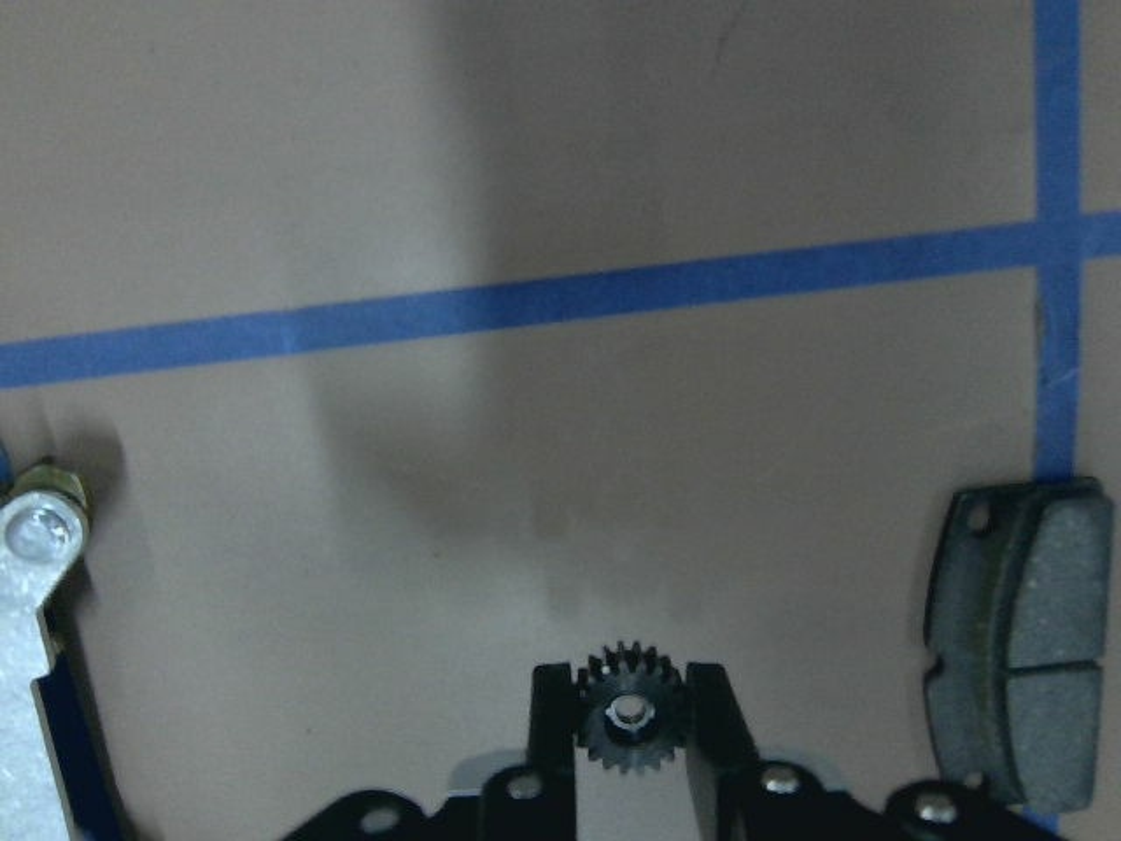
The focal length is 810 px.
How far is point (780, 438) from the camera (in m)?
0.186
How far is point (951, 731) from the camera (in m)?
0.202
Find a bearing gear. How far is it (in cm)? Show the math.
Location: (633, 691)
Edges: (630, 645), (634, 767)
Size in the image = √((634 − 630)² + (767 − 645)²) = 122 px
True size ≈ 2.2 cm
Depth = focal length × true size / size in the image = 810 × 2.2 / 122 = 14.6 cm
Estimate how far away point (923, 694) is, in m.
0.205
